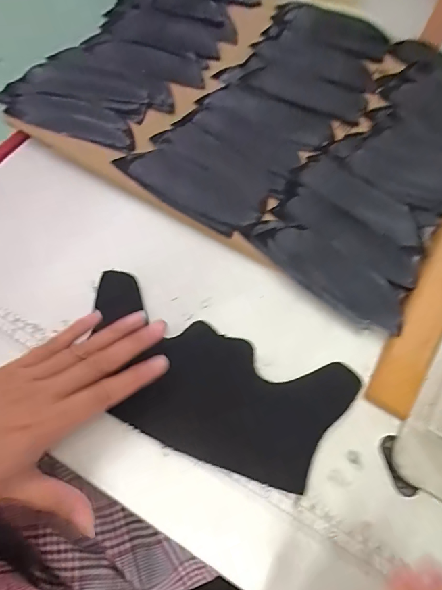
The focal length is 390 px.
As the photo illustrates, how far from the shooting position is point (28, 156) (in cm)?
38.0

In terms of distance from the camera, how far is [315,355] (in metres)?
0.311

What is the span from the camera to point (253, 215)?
1.170 ft

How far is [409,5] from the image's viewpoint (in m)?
0.511

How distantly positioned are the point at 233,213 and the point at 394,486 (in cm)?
25.3

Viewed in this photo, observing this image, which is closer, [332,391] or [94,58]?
[332,391]

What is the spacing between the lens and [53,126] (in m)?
0.396

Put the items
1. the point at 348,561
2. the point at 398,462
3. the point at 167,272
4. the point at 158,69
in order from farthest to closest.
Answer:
the point at 158,69
the point at 167,272
the point at 398,462
the point at 348,561

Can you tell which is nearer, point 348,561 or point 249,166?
point 348,561

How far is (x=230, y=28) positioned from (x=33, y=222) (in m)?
0.322

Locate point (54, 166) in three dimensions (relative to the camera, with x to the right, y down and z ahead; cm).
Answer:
(-15.9, -12.3, 37.6)

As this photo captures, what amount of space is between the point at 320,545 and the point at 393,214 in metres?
0.282

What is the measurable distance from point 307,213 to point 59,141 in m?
0.251

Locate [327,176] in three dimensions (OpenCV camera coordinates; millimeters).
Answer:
(103, -115, 377)

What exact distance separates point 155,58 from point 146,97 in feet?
0.158

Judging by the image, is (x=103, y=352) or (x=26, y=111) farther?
(x=26, y=111)

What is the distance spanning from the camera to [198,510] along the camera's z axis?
265 mm

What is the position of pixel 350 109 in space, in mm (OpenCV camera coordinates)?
(139, -200, 419)

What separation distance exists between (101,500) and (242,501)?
0.144 meters

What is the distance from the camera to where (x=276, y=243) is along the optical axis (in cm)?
34.7

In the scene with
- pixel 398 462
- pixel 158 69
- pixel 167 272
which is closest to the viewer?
pixel 398 462

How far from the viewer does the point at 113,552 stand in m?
0.318

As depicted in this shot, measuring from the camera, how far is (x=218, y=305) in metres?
0.331
